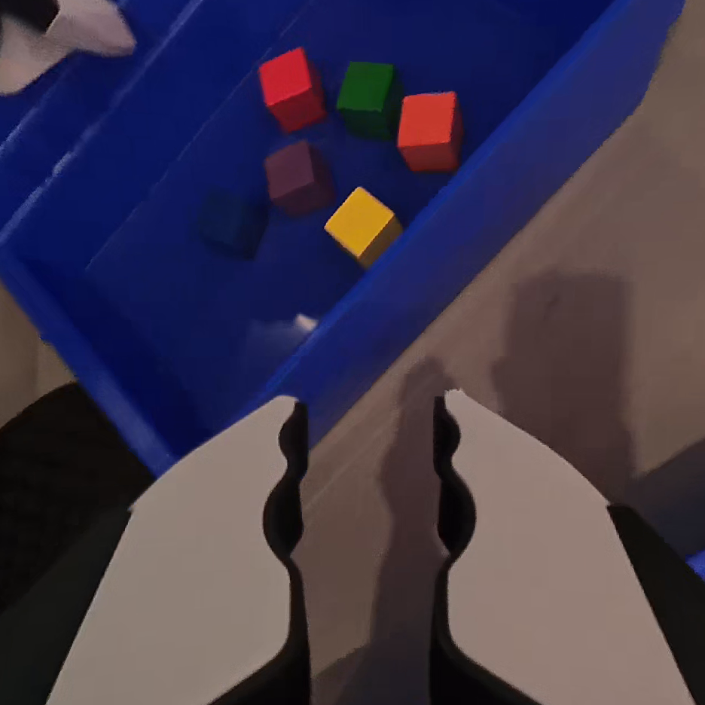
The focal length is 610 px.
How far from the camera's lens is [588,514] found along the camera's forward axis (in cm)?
9.0

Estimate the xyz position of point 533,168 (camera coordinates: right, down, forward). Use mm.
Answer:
(72, -69, 248)

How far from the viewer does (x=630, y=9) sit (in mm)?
206

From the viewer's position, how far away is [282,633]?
2.78 inches

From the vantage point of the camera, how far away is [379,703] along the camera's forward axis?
0.260 metres

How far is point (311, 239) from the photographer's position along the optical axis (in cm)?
33.3

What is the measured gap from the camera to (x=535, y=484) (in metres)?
0.097

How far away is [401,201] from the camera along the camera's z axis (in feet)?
1.056

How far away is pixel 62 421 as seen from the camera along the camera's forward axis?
0.335 m

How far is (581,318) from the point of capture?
0.280m
